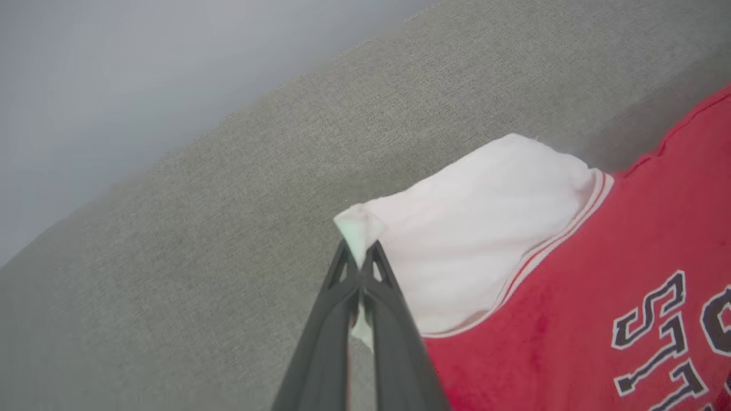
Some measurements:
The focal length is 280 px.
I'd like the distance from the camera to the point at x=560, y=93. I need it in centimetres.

It's about 25.2 centimetres away.

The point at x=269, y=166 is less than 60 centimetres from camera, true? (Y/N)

Y

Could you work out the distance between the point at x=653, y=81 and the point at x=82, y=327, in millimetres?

~561 millimetres

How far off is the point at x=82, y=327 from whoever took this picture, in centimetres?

22.6 centimetres, roughly.

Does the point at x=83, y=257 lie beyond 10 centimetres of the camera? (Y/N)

Y

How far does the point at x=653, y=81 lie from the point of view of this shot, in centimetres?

The camera is 25.3 centimetres from the point at x=653, y=81.

